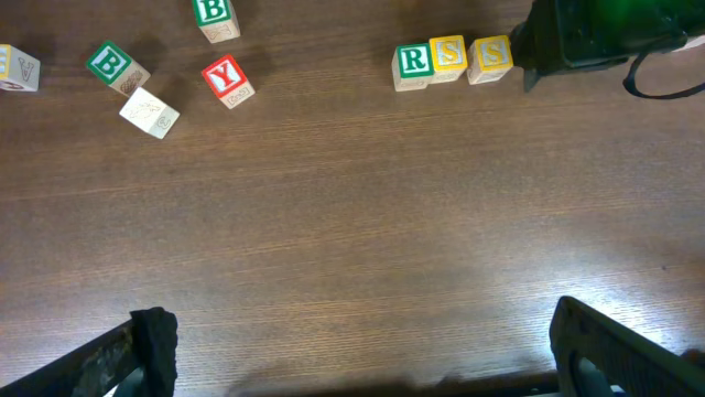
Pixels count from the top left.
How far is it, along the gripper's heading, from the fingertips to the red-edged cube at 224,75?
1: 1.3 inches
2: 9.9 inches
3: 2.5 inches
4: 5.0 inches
2: 9.9 inches
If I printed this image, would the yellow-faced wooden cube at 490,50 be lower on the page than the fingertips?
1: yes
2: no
2: no
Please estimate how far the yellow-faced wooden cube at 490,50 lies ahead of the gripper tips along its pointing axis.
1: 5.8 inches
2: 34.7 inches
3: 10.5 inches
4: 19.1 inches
3: 10.5 inches
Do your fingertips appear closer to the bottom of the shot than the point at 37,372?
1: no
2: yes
1: no
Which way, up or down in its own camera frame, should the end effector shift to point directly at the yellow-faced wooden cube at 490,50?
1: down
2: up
2: up
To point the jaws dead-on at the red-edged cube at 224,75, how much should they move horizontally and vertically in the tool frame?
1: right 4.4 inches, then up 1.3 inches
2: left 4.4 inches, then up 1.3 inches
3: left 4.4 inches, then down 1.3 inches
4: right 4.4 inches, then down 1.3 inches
2: left 4.4 inches, then up 1.3 inches
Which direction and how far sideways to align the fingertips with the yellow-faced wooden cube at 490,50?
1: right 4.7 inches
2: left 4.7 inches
1: right 4.7 inches
